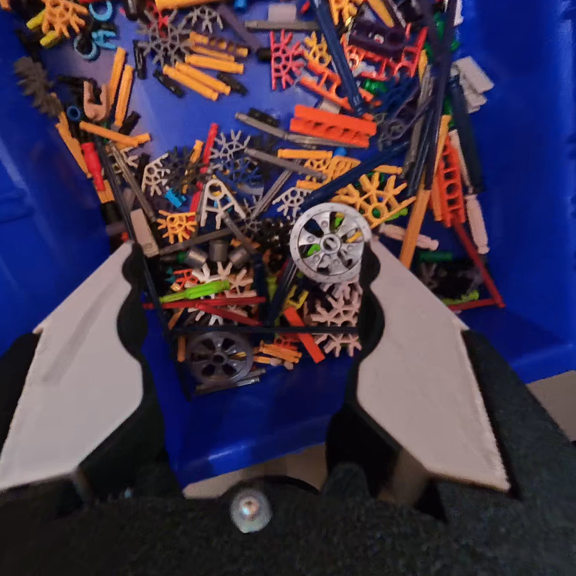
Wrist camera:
Would the silver hub seen at (331,245) be more than 12 centimeters from the camera in this shot? Yes or no? -> yes
Would the dark grey hub seen at (218,356) be more than 10 centimeters from the camera in this shot? Yes or no? -> yes
Would the surface at (61,161) be more than 12 centimeters from the camera in this shot? Yes or no? -> yes
Would the surface at (428,318) be more than 14 centimeters from the camera in this shot? Yes or no? -> no
Would the surface at (334,6) be more than 30 centimeters from the camera in this shot? Yes or no? -> no
Would the surface at (101,555) be more than 2.3 centimeters from the camera in this shot? Yes or no? -> yes
Please compare the surface at (120,87) and the surface at (57,291) and say which is nearer to the camera. -> surface at (57,291)
Distance of the surface at (11,227) from the lens? Answer in centimeters. -> 11.0
